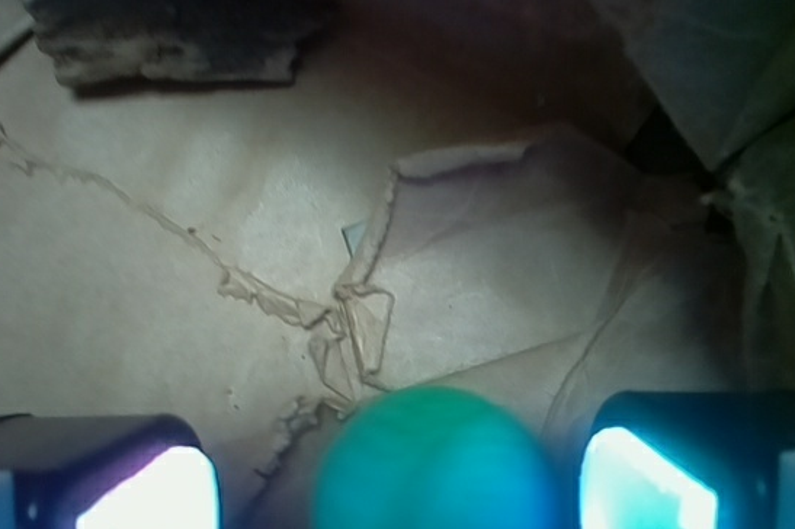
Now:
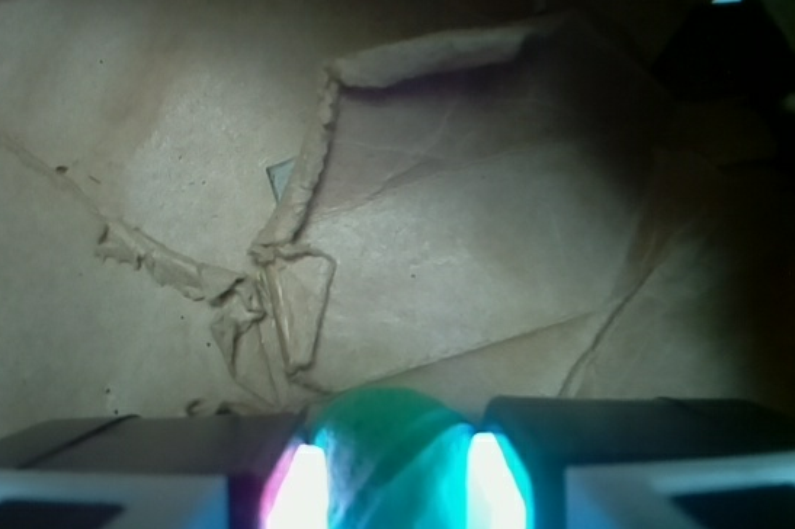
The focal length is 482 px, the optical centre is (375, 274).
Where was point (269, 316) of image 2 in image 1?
[347, 336]
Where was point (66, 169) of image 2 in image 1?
[194, 230]
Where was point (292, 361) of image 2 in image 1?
[366, 368]
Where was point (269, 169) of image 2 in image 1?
[343, 229]
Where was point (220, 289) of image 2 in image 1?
[313, 317]
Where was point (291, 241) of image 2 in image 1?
[363, 283]
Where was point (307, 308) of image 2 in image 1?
[375, 331]
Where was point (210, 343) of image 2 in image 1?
[304, 356]
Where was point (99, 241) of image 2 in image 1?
[222, 283]
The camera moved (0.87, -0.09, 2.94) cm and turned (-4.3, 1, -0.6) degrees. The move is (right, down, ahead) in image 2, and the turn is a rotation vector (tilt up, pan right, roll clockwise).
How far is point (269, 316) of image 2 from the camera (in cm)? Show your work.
In image 1: (347, 336)
Lens distortion: small
With the camera's turn undone = (347, 336) rotated by (4.3, -1, 0.6) degrees = (338, 299)
Disparity in x = 338 - 269 = 69 px
Pixels from centre = 338 - 375 = -37 px
Depth = (focal length * move right - pixels from centre * move ahead) / disparity = (482 * 0.87 - (-37) * 2.94) / 69 = (419.34 - (-108.78)) / 69 = 528.12 / 69 = 7.7 cm
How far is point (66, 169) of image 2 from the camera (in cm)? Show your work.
In image 1: (194, 230)
Lens distortion: too large to triangulate
Depth by eye: about 7.6 cm
